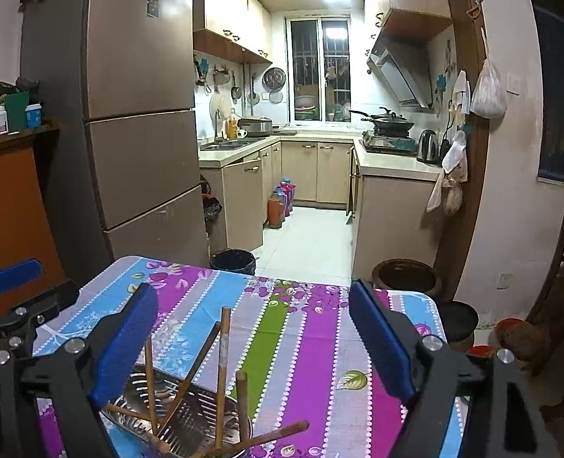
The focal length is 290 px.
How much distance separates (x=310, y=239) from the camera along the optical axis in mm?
2473

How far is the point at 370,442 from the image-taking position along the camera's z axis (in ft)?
0.915

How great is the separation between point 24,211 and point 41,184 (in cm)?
26.4

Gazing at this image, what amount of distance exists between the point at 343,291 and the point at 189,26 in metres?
1.180

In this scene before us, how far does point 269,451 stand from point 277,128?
324.5 centimetres

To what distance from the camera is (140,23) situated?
2.292 feet

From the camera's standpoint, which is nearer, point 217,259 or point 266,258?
point 217,259

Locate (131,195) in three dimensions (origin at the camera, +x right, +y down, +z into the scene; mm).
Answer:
(-501, -108, 860)

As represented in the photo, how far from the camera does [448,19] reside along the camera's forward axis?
3.329ft

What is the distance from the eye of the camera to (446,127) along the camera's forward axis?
4.706 ft

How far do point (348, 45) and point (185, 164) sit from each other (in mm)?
2853

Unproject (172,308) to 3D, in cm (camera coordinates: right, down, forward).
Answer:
(-21.2, 15.9, 52.0)

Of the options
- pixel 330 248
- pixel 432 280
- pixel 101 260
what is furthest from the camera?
pixel 330 248

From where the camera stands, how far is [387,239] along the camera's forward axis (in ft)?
5.202

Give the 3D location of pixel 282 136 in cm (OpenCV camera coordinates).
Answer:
(1.3, -98.9, 295.5)

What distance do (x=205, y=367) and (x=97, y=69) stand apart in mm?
826

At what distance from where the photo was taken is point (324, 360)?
0.417 meters

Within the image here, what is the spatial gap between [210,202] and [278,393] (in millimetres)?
1506

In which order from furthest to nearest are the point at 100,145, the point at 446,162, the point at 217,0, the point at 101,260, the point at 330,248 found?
the point at 330,248 → the point at 217,0 → the point at 446,162 → the point at 101,260 → the point at 100,145

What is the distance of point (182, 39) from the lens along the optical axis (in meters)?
0.940

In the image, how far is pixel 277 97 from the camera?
3.155 metres

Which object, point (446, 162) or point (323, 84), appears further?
point (323, 84)

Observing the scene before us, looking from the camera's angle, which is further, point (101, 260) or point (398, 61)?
point (398, 61)
